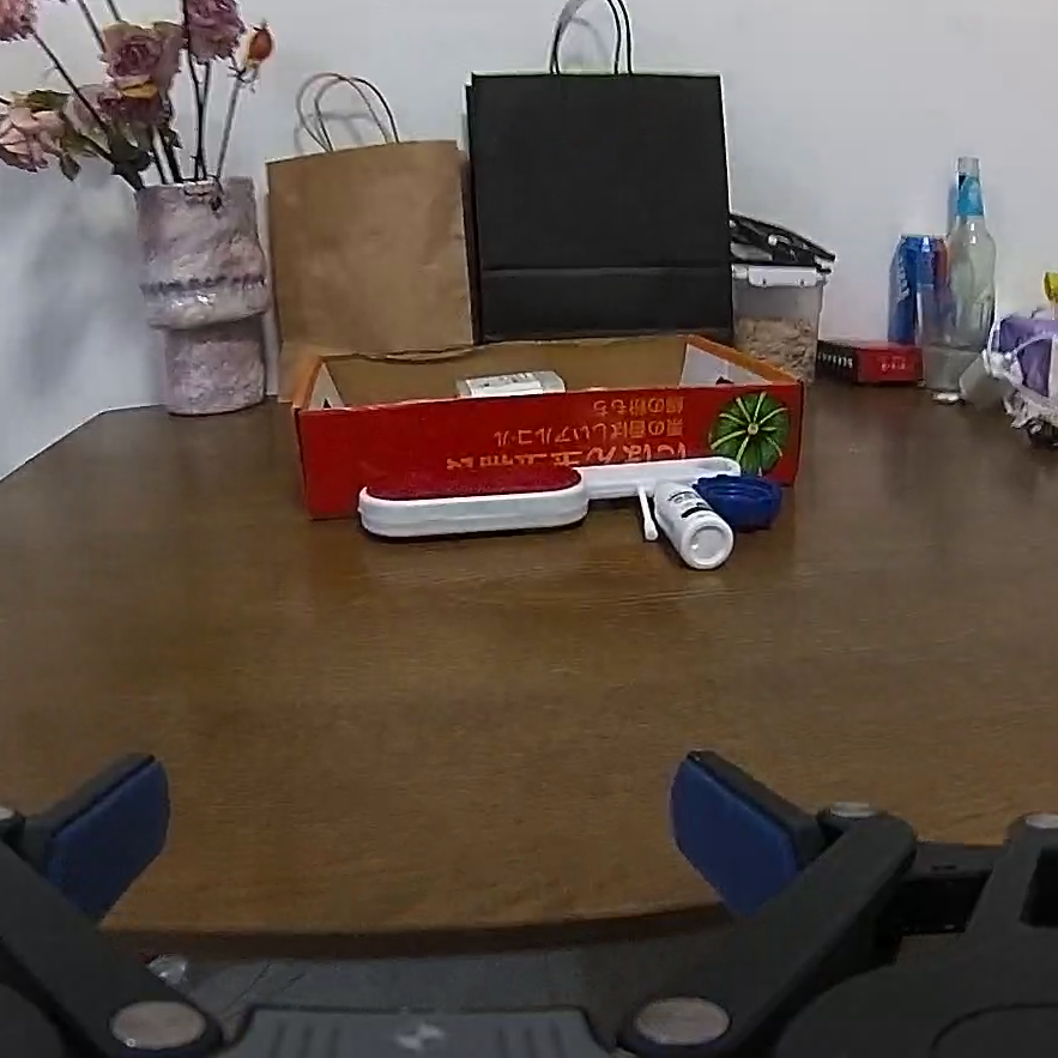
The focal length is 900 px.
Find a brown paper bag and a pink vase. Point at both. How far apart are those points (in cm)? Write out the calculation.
Brown paper bag: pixel (364, 223), depth ≈ 87.7 cm
Pink vase: pixel (204, 266), depth ≈ 83.5 cm
Gap across the image ≈ 16.5 cm
Depth gap = 87.7 − 83.5 = 4.2 cm
Distance = √(gap across the image² + depth gap²) = √(16.5² + 4.2²) = 17.0 cm
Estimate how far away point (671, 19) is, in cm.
83.8
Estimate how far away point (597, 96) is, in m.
0.782
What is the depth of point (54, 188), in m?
0.920
